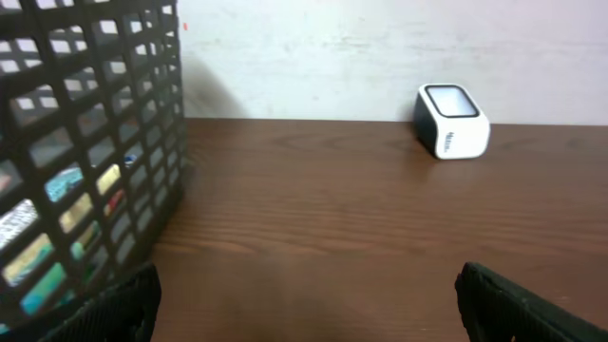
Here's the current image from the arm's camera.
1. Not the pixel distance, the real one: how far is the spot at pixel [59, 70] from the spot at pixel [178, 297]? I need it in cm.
19.9 cm.
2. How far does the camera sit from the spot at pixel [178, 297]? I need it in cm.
27.2 cm.
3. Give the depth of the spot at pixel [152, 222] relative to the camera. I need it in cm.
31.7 cm.
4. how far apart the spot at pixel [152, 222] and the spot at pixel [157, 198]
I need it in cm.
2.7 cm.
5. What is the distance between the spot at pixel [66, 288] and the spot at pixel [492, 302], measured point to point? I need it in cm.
23.0 cm.
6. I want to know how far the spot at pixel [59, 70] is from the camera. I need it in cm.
16.7 cm.
